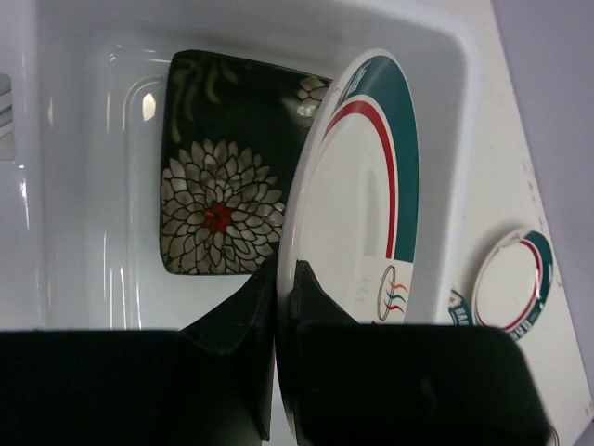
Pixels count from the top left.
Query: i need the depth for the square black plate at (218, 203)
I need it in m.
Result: Depth: 0.313 meters.
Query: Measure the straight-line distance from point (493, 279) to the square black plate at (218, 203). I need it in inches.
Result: About 18.5 inches.
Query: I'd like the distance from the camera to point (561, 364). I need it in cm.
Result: Depth: 73.2 centimeters.
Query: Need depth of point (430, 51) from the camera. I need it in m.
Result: That's 0.278 meters.
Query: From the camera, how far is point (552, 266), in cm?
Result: It's about 63.8 centimeters away.
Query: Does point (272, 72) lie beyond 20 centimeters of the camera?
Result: yep
